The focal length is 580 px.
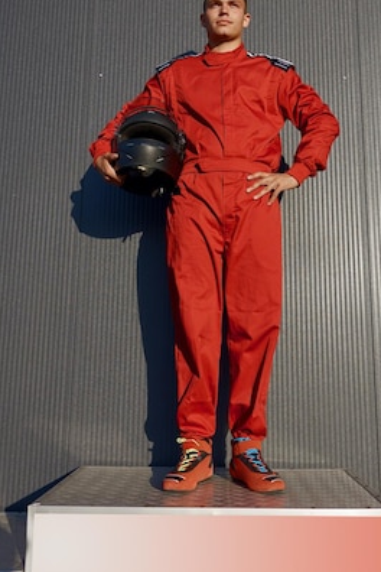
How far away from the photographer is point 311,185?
2.27 metres

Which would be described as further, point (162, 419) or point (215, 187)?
point (162, 419)

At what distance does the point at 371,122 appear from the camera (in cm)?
231

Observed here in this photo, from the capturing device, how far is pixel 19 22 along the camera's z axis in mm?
2461

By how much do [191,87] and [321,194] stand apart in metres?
0.71

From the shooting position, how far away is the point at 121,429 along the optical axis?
7.10 ft

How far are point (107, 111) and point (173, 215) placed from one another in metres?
0.79

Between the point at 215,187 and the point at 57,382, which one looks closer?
the point at 215,187

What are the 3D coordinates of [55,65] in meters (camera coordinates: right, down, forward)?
(-0.57, -0.93, 2.41)

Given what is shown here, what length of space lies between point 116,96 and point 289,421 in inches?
56.8

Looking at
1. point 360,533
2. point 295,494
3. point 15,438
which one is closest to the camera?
point 360,533

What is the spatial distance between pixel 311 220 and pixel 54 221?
1009 mm

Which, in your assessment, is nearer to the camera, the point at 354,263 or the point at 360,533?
the point at 360,533

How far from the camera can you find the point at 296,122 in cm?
186

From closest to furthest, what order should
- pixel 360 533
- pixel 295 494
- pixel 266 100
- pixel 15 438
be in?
pixel 360 533 < pixel 295 494 < pixel 266 100 < pixel 15 438

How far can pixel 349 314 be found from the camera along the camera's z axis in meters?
2.19

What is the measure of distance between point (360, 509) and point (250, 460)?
0.41 m

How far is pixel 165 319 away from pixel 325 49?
4.27 ft

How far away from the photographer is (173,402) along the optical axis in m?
2.16

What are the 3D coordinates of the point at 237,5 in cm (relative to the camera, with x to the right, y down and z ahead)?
(15, -93, 185)

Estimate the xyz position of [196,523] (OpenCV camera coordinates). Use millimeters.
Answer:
(15, 507, 1304)

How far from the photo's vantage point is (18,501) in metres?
2.15

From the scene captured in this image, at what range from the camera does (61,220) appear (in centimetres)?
230
